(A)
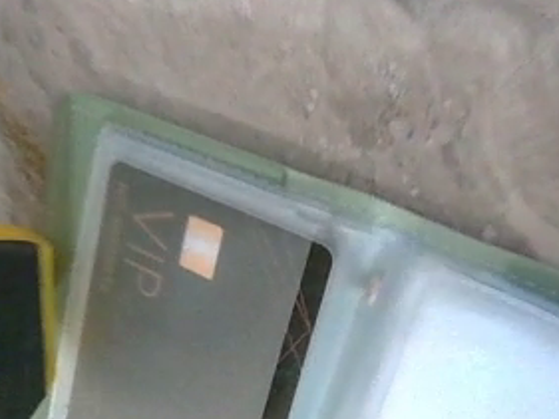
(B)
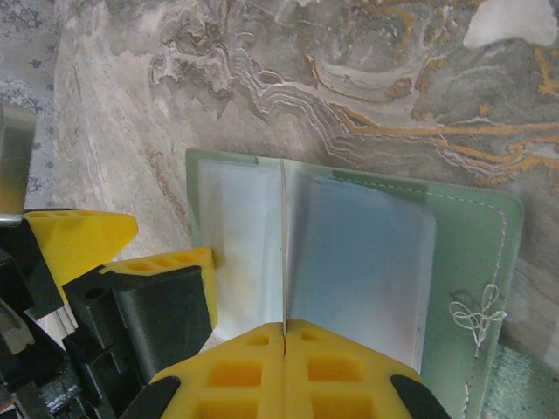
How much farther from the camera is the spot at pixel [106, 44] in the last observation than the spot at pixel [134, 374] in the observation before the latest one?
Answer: 5.4 in.
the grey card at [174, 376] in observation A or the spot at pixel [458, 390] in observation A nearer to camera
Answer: The spot at pixel [458, 390] in observation A.
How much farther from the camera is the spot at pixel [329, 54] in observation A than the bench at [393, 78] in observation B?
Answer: 1.3 in.
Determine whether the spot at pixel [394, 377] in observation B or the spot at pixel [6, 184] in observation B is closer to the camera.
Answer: The spot at pixel [394, 377] in observation B.
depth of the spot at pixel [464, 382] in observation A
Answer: About 5.5 in.
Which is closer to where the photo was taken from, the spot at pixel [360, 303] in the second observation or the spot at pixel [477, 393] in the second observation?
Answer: The spot at pixel [477, 393] in the second observation.
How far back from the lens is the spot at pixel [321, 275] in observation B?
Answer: About 5.4 in.
